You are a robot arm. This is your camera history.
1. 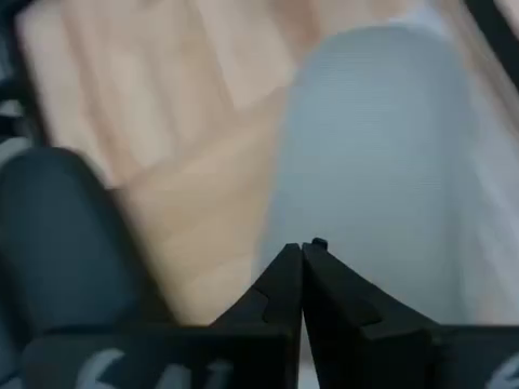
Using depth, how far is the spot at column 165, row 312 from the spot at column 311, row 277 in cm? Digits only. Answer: 15
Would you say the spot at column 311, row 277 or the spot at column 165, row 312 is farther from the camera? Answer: spot at column 165, row 312
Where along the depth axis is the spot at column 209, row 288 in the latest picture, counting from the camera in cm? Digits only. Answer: 21
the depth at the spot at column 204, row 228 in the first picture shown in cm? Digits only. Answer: 22
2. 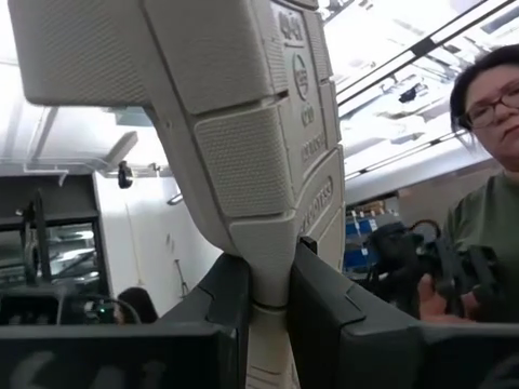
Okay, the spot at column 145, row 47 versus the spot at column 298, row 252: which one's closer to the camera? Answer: spot at column 145, row 47
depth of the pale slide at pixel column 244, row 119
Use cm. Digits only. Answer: 7
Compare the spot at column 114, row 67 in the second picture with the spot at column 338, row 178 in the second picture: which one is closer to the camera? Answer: spot at column 114, row 67 in the second picture
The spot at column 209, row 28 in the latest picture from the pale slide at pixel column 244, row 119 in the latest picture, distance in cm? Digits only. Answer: 2
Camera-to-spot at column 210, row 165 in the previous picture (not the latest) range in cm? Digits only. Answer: 22
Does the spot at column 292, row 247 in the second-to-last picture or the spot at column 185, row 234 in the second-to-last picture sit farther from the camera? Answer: spot at column 185, row 234 in the second-to-last picture
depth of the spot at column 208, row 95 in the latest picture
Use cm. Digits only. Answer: 7
